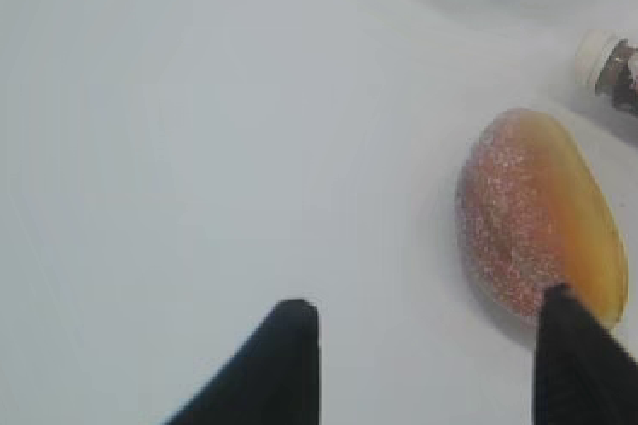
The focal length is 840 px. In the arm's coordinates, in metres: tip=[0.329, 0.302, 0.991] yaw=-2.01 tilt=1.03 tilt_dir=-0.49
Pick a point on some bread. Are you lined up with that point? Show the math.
Bread: at (534, 236)
Where the gripper would land if it went straight down: below the picture
Error right in the picture: about 0.063 m
Error up in the picture: about 0.131 m
Picture right, in the arm's axes = (cos(yaw), sin(yaw)) = (cos(-2.01), sin(-2.01)) = (-0.425, -0.905)
Picture up, in the arm's axes = (-sin(yaw), cos(yaw)) = (0.905, -0.425)
Move = error right * picture right + error up * picture up = 0.063 * (-0.425, -0.905) + 0.131 * (0.905, -0.425) = (0.092, -0.113) m
Goal = tip + move = (0.329, 0.302) + (0.092, -0.113) = (0.421, 0.189) m
Length of the move = sqrt(0.092^2 + (-0.113)^2) = 0.146 m
Lined up (within 0.02 m)? 0.146 >= 0.02, so no
